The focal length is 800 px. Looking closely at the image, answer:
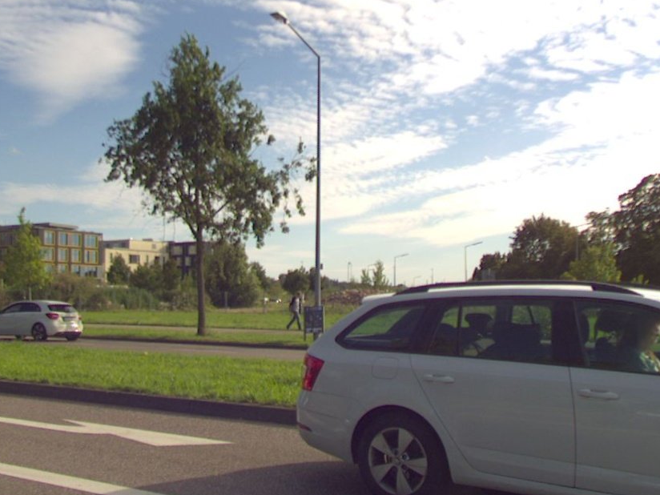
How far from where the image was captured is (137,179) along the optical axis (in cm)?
3059

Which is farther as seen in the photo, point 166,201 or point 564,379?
point 166,201

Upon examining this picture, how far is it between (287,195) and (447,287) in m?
24.7

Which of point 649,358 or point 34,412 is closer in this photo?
point 649,358

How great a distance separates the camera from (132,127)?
30937 millimetres

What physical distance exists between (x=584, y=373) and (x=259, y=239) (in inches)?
912

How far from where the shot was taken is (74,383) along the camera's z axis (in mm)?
10634

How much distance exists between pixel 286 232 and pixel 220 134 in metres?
4.46

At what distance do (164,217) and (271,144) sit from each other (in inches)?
245

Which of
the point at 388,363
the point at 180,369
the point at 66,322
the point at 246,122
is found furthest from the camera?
the point at 246,122

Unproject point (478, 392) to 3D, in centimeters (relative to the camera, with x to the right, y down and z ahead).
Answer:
(90, 86, 496)

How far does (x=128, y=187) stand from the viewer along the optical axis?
30.6 meters

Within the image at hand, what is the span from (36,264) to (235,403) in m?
28.4

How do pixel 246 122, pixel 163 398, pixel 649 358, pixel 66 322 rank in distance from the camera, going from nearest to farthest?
pixel 649 358, pixel 163 398, pixel 66 322, pixel 246 122

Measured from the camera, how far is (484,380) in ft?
16.3

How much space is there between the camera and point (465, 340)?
19.1 feet

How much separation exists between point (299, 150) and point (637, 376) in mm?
25466

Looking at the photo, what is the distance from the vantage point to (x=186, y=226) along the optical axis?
98.5 ft

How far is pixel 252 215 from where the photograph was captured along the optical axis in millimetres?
29439

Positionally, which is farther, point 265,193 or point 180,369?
point 265,193

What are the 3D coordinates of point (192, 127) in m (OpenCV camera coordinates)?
(-4.80, -4.01, 27.49)

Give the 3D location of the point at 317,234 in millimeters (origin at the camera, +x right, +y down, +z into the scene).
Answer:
(-460, -436, 26776)

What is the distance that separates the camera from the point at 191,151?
27339 millimetres
